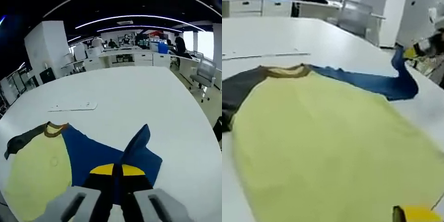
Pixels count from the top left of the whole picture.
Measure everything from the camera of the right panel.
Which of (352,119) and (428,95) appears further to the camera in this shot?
(428,95)

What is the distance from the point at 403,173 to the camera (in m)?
0.306

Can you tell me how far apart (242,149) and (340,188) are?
13.8 cm

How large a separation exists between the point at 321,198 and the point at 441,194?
208 mm

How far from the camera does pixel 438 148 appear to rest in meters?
0.393

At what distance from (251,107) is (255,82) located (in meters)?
0.091

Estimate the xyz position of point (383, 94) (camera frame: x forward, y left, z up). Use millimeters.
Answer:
(514, -128, 42)

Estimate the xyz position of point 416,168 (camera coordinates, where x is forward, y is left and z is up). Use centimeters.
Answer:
(32.4, -14.7, -9.0)

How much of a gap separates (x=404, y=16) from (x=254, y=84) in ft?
17.838

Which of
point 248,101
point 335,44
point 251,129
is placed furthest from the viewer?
point 335,44

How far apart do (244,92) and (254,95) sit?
2.3cm

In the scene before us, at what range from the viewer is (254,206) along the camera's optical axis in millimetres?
195

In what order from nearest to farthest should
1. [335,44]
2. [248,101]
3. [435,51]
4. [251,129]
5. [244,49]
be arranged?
[251,129]
[248,101]
[435,51]
[244,49]
[335,44]

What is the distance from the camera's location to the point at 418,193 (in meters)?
0.279

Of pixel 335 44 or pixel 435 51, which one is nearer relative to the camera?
pixel 435 51

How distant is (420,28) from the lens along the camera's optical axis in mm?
4559

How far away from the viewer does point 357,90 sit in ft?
1.611

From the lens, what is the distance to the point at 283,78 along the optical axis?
0.444 metres

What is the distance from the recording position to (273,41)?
68.1cm

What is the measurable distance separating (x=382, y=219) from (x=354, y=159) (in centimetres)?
10.0

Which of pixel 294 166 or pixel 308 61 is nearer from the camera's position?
pixel 294 166

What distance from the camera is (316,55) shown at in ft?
2.104

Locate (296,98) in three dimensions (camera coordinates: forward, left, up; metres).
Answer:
(0.392, 0.069, 0.025)
